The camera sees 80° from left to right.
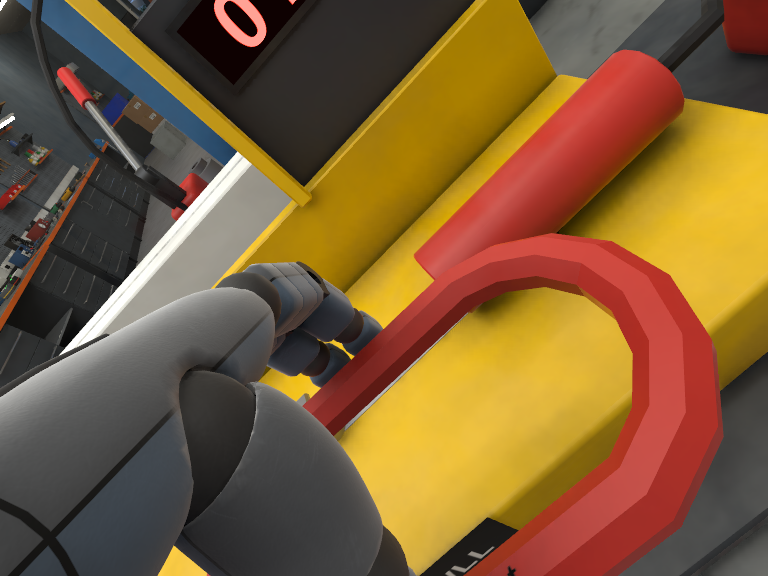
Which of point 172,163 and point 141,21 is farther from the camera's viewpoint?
point 172,163

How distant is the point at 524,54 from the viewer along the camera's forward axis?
36.8 centimetres

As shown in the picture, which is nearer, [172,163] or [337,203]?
[337,203]

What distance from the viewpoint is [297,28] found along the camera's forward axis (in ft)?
1.048

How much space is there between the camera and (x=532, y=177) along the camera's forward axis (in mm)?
259

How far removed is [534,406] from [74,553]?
0.751 ft

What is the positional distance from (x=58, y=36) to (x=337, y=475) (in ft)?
49.341

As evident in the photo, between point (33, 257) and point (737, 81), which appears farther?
point (33, 257)

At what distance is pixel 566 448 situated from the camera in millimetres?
220

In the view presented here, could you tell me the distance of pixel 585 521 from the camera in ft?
0.317

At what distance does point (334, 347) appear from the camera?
0.184 m

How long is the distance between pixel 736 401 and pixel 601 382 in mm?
77

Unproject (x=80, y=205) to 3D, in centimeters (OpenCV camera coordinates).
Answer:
(-363.9, -98.9, 544.7)

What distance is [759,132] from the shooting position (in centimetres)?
24.0

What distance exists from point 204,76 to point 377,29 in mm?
130

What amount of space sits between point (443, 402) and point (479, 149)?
0.229 metres

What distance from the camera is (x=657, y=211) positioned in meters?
0.255

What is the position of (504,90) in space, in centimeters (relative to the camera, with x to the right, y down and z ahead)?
(10.0, -16.4, 37.7)

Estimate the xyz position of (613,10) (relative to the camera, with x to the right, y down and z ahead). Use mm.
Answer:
(251, -304, 497)

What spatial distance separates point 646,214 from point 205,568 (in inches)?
10.71

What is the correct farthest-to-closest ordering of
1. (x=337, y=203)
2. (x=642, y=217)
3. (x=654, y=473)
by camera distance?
(x=337, y=203), (x=642, y=217), (x=654, y=473)

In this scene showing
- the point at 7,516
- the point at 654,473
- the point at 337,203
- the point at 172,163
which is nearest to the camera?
the point at 7,516

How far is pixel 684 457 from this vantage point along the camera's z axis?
0.307 ft
